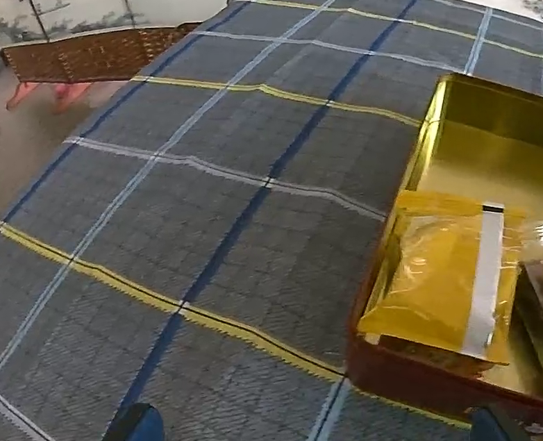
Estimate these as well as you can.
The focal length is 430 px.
the tabletop at (181, 251) depth estimate (centimeters): 27.3
the tin at (528, 153) depth estimate (centimeters): 29.6
the spot at (119, 247) depth estimate (centimeters): 28.3
the spot at (338, 333) depth estimate (centimeters): 22.0
